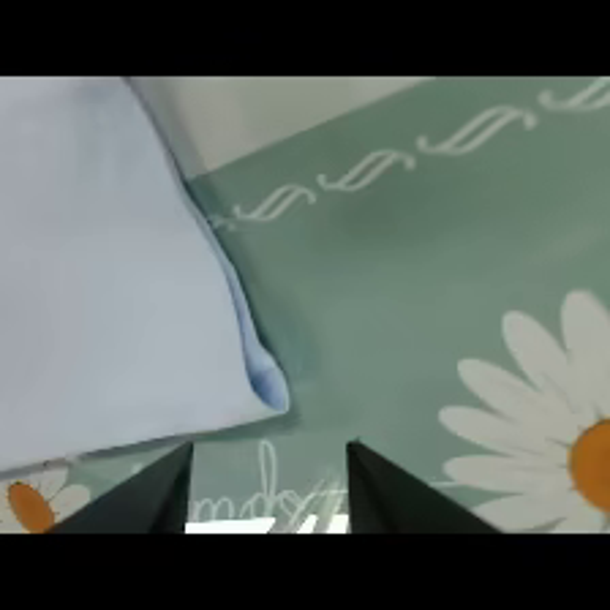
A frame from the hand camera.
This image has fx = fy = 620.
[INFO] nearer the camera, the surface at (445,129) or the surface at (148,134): the surface at (445,129)
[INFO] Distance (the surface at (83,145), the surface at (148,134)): 32 mm
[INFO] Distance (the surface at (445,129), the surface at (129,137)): 116 mm
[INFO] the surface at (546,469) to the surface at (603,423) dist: 25 mm
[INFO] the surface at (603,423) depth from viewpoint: 190 mm
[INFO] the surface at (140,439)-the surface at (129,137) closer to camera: the surface at (129,137)
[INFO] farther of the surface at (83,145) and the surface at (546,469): the surface at (83,145)
